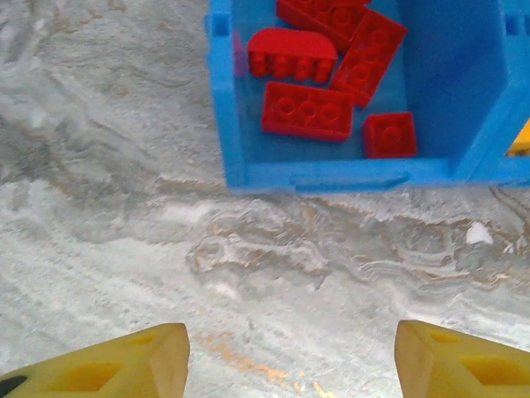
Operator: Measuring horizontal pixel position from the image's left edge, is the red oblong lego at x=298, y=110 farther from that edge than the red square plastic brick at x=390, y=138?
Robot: no
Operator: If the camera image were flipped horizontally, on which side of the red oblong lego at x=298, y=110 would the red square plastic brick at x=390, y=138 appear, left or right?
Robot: left
